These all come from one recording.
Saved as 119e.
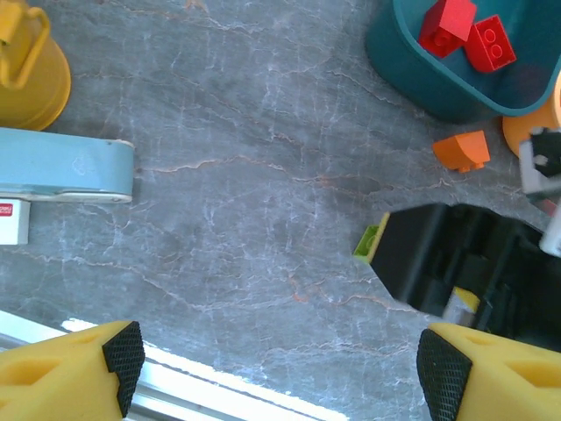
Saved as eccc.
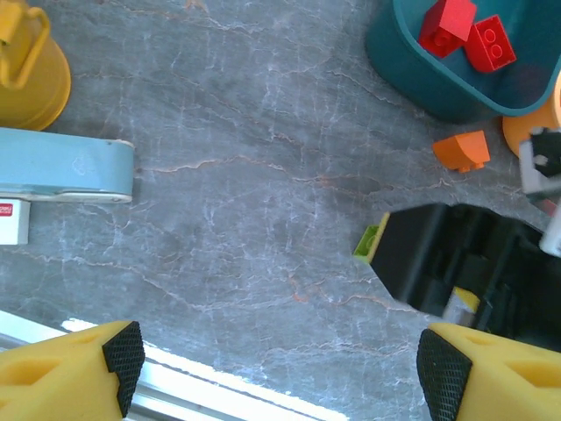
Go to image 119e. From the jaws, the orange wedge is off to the right as seen in the photo.
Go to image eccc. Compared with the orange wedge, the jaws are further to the left in the image.
